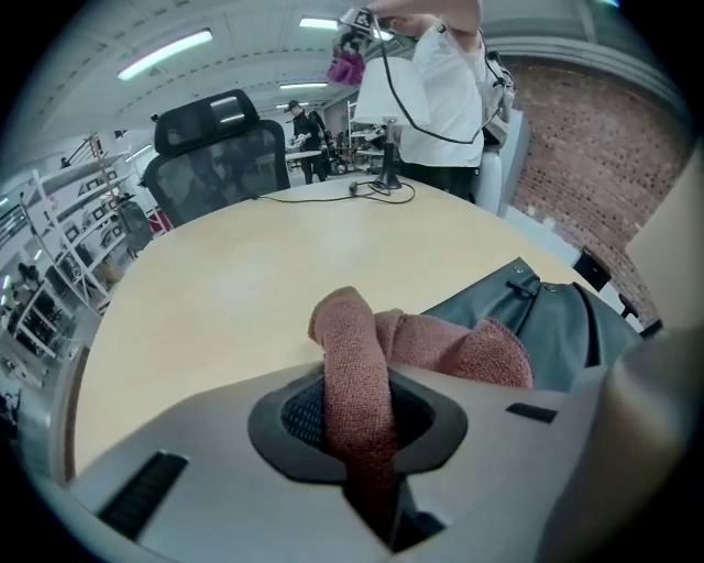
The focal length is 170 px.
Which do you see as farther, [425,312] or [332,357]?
[425,312]

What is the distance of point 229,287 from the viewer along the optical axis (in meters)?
0.20

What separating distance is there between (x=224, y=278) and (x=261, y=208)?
28.2 cm

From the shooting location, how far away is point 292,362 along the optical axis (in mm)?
133

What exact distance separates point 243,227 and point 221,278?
17.4 centimetres

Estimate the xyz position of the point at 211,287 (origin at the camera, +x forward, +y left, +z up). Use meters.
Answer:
(0.199, 0.202, -0.011)

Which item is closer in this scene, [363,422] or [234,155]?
[363,422]

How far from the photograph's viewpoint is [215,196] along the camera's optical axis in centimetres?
45.2

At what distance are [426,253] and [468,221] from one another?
0.20 m

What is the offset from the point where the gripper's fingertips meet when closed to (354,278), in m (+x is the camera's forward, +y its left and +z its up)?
(0.094, 0.005, 0.055)

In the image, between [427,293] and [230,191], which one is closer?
[427,293]

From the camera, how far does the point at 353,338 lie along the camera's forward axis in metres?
0.09

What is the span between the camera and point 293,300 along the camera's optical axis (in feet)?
0.60

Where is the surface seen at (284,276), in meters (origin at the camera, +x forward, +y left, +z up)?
(0.210, 0.089, 0.004)

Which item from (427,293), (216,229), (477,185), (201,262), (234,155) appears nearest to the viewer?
(427,293)

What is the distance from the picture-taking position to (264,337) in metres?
0.15

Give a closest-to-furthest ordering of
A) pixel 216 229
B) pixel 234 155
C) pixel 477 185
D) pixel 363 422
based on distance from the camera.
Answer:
pixel 363 422 < pixel 216 229 < pixel 234 155 < pixel 477 185

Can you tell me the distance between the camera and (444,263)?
0.22 m

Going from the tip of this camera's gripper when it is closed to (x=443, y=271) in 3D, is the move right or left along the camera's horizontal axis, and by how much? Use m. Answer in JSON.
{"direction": "right", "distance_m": 0.117}

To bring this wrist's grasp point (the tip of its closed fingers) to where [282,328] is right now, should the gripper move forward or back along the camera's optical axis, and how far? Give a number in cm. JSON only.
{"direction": "forward", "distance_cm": 4.7}

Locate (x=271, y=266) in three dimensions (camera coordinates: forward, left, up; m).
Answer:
(0.225, 0.116, 0.019)

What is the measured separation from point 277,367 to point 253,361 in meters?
0.03

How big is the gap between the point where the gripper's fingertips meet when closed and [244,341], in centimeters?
12.2

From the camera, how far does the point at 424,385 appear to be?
69mm

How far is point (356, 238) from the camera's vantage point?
0.27 m

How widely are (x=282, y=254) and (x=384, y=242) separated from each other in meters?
0.16

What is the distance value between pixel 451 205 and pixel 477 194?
0.36 metres
